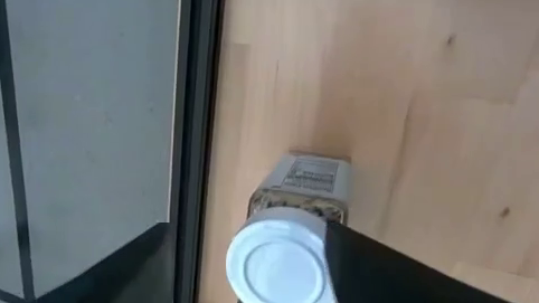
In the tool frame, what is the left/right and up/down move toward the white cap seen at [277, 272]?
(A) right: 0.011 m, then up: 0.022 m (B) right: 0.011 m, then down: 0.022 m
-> B
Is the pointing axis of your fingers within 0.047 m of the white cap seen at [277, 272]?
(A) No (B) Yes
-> B
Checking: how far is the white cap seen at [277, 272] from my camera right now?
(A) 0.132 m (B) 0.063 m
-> A
